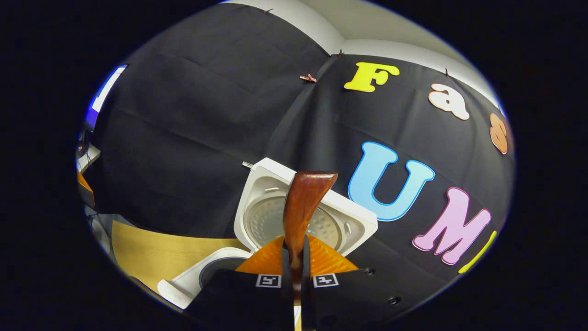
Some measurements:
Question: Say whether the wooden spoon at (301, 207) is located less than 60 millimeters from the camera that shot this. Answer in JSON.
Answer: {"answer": false}

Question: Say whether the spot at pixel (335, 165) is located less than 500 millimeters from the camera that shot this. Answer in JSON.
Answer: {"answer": false}

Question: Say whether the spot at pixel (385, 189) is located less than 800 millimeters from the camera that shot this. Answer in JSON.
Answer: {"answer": true}

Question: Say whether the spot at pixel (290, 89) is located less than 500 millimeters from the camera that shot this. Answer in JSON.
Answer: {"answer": false}

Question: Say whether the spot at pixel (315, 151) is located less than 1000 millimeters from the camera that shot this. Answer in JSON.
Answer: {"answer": true}

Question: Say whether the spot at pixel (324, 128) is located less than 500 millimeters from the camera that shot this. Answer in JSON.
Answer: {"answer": false}

